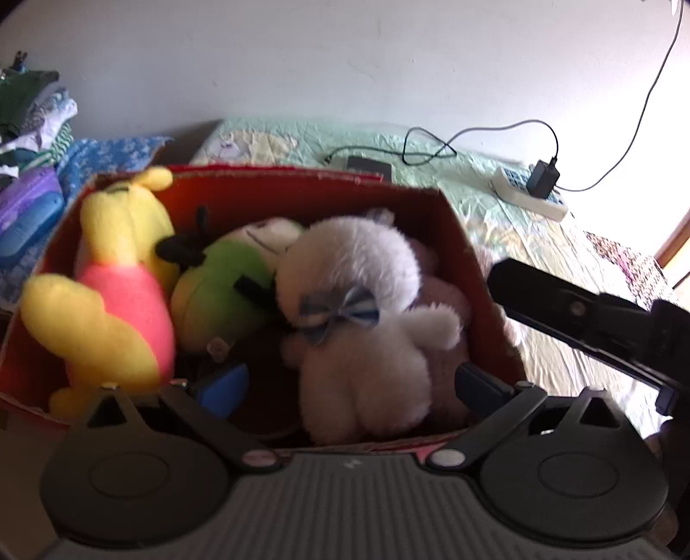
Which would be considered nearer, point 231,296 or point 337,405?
point 337,405

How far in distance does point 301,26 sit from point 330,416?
0.601 m

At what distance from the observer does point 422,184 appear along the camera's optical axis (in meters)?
0.506

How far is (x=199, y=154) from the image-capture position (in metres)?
0.441

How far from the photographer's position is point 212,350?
0.542ft

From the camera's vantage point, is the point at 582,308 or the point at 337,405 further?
the point at 337,405

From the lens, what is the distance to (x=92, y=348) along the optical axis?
0.315 ft

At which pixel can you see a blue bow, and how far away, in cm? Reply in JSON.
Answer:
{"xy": [358, 318], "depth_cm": 15.0}

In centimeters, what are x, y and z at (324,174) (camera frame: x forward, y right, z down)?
(22.5, -2.3, -8.2)

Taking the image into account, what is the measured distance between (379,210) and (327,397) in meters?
0.148

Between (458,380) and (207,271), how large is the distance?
14.2 cm

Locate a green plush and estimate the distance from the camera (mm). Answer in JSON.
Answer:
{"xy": [224, 284], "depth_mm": 168}

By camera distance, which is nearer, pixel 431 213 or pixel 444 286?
pixel 444 286

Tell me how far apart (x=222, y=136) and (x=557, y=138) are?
74.1cm

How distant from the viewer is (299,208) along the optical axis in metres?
0.241

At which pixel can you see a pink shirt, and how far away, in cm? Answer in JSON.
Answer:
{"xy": [117, 301], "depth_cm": 11.4}

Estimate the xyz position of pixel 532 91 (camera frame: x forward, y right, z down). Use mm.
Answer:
(520, 382, -421)

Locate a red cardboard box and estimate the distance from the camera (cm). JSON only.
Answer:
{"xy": [259, 189], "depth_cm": 22.3}

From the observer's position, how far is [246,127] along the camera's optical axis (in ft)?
1.721

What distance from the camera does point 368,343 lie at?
148 millimetres

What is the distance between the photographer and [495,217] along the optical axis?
19.30 inches
